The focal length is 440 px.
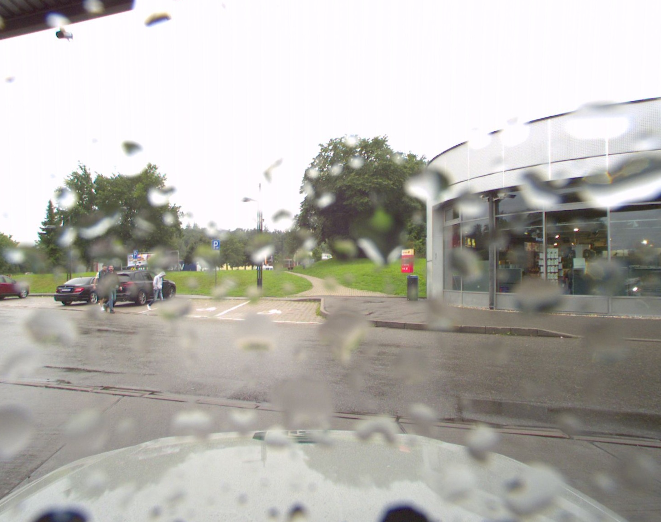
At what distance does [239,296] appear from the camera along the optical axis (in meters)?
23.2

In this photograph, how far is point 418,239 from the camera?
42.9m

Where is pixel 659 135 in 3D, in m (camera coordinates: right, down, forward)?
(8.01, -3.05, 11.84)

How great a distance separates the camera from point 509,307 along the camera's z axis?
1415 centimetres

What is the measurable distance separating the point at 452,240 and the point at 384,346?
9.90 metres

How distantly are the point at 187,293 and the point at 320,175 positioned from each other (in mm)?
20765

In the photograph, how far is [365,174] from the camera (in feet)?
138

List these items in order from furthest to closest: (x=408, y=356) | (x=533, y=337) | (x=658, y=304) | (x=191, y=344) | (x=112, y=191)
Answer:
1. (x=112, y=191)
2. (x=658, y=304)
3. (x=533, y=337)
4. (x=191, y=344)
5. (x=408, y=356)

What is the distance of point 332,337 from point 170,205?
5058 centimetres

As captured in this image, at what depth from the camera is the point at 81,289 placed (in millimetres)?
20225

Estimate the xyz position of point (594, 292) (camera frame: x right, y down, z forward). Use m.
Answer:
(7.19, 0.86, 13.05)

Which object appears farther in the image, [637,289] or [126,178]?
[126,178]

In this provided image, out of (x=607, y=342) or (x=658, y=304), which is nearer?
(x=607, y=342)

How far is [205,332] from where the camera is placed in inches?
417

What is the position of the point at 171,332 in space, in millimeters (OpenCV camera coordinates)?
(-3996, 1765, 10577)

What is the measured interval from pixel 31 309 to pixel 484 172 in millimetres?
19062

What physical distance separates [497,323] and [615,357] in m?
2.86

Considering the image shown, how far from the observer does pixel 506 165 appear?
1382 centimetres

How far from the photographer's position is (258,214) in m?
23.1

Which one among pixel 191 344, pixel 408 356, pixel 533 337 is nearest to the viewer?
pixel 408 356

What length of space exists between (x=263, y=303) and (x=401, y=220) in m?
28.1

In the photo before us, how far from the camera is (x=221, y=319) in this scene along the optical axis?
528 inches

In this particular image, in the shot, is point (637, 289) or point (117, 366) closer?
point (117, 366)
